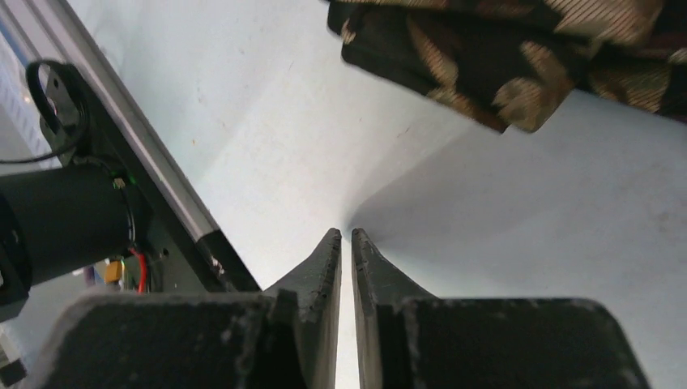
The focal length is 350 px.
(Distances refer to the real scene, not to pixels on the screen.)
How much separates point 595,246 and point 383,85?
89mm

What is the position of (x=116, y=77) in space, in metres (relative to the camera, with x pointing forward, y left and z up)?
(0.216, 0.144, 0.074)

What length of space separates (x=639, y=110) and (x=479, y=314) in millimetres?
98

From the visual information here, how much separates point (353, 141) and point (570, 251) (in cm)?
8.6

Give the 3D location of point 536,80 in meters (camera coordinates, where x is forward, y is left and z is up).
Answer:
(0.073, -0.040, 0.024)

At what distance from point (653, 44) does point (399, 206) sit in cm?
8.7

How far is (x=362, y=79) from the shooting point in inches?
5.27

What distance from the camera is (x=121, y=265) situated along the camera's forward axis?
9.71 inches

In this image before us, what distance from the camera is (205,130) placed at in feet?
0.608

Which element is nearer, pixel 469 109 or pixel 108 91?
pixel 469 109

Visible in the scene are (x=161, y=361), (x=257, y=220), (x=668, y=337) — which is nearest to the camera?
(x=161, y=361)

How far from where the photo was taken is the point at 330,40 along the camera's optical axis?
136 mm

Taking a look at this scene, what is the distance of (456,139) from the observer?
12.2cm

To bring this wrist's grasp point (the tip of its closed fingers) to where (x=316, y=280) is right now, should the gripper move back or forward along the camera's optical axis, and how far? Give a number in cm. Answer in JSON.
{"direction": "back", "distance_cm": 5.9}

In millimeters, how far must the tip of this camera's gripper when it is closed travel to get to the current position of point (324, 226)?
15

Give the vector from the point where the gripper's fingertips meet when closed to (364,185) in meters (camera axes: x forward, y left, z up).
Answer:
(-0.005, -0.008, 0.022)

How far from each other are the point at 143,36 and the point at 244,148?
0.302 feet

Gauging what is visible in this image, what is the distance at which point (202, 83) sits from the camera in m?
0.178

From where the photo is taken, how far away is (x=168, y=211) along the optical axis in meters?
0.215

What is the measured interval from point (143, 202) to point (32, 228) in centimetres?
5.3

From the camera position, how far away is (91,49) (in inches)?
8.79

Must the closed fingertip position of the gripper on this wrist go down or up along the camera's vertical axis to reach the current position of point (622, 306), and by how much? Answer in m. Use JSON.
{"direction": "down", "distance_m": 0.017}

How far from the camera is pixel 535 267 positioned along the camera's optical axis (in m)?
0.119

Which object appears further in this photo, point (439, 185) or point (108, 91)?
point (108, 91)

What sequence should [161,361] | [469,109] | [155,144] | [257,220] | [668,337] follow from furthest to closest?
[155,144]
[257,220]
[668,337]
[469,109]
[161,361]

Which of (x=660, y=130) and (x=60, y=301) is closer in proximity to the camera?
(x=660, y=130)

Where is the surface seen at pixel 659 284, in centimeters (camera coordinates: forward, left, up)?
(10.2, -9.3, -2.7)
